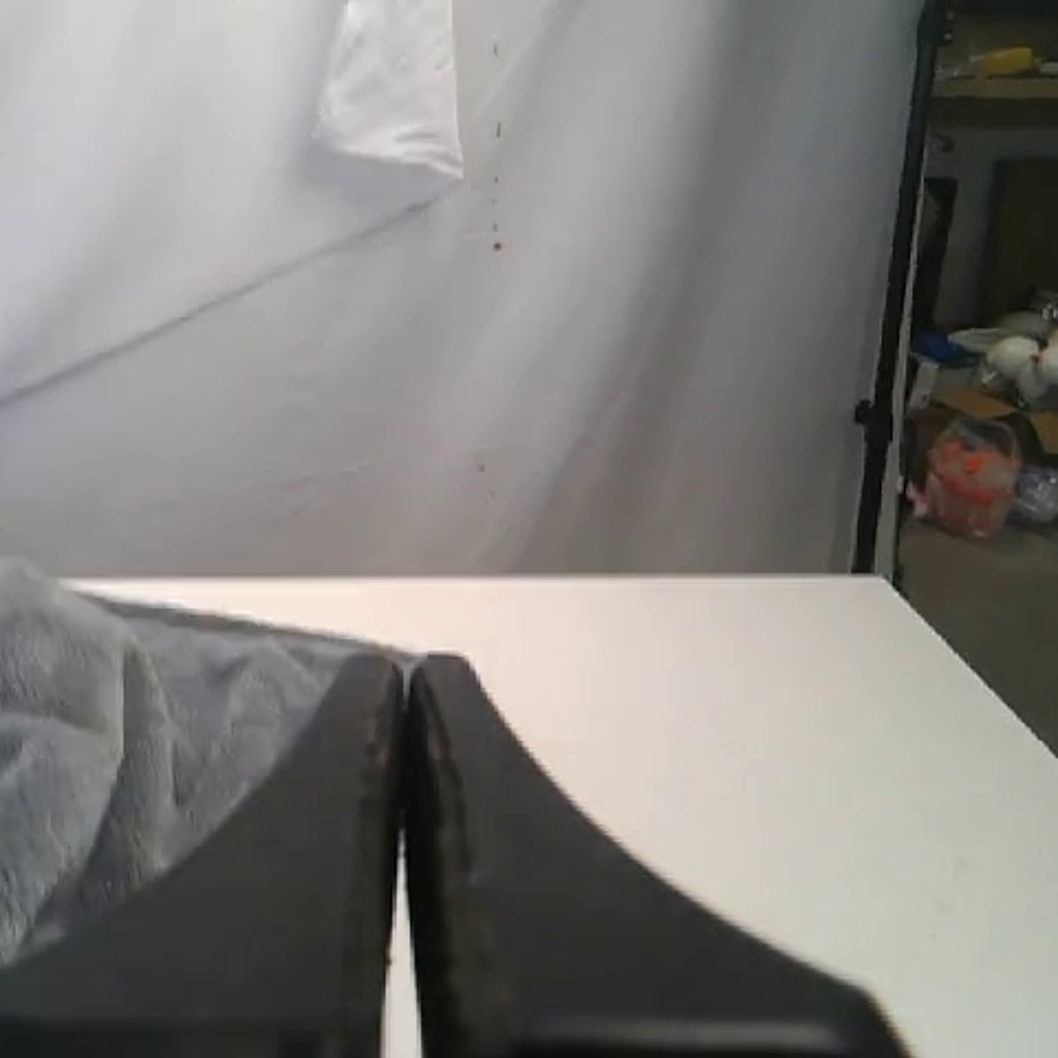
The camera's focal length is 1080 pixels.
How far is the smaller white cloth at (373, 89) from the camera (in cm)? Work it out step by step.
Real size ~ 13.1 cm
Edges: (322, 89), (455, 89)
Size in pixels = 455 - 322 = 133 px
Depth = focal length * real size / size in pixels = 1080 * 13.1 / 133 = 106.4 cm
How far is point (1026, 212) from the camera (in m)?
3.482
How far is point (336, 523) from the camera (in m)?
1.276
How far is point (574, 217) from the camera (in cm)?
117.7
